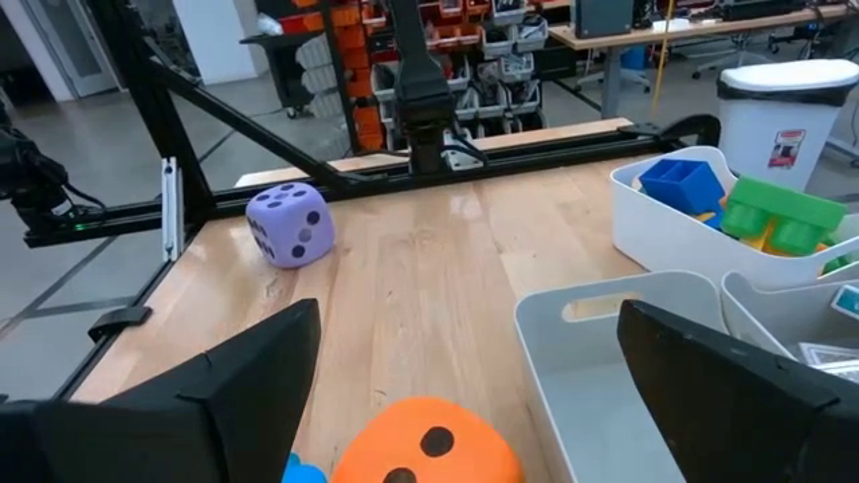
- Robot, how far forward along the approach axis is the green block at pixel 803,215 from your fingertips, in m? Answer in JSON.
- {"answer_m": 0.202}
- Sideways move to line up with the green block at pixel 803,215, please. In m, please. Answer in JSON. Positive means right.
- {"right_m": 0.257}
